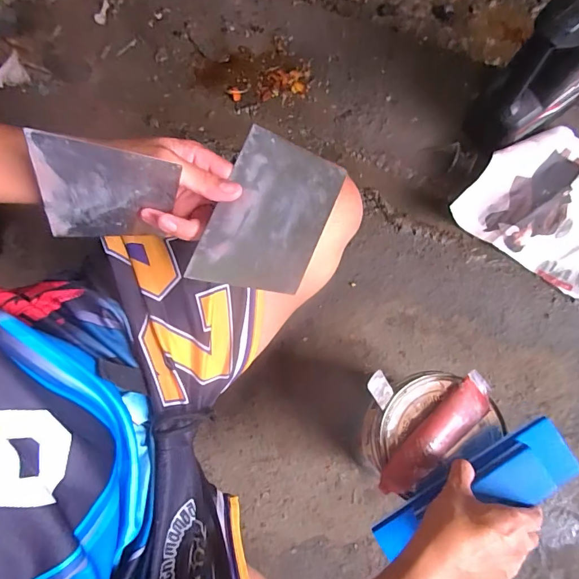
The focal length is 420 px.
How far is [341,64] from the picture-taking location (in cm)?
85.1

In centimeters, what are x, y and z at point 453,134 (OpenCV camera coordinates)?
(30.9, -28.7, 78.7)

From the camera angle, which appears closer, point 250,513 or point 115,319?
point 115,319

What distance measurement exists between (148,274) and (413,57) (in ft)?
2.378

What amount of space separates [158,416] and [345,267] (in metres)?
0.459

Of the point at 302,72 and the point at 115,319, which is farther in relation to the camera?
the point at 302,72

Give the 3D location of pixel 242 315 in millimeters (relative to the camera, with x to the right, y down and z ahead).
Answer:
(-50, 31, 456)

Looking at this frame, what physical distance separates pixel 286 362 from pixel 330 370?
0.078 m

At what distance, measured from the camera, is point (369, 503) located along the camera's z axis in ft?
2.091

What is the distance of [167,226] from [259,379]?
41.1 cm

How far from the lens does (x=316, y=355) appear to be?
71.5 centimetres

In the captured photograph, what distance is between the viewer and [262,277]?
34.0 cm

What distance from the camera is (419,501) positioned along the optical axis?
1.411 ft

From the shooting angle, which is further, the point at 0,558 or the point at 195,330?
the point at 195,330

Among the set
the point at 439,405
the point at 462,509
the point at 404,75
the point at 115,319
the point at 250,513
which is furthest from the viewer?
the point at 404,75

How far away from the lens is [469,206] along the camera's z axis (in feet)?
2.386

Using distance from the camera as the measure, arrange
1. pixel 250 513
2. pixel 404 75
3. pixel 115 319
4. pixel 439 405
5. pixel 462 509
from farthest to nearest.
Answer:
pixel 404 75
pixel 250 513
pixel 439 405
pixel 115 319
pixel 462 509

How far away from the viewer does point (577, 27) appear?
0.534 meters

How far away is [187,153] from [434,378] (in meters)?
0.362

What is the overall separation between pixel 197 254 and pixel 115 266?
0.125 meters

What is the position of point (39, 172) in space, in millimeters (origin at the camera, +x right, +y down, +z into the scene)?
(-180, -82, 323)

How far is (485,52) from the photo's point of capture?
869 millimetres

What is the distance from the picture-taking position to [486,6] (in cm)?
89.7
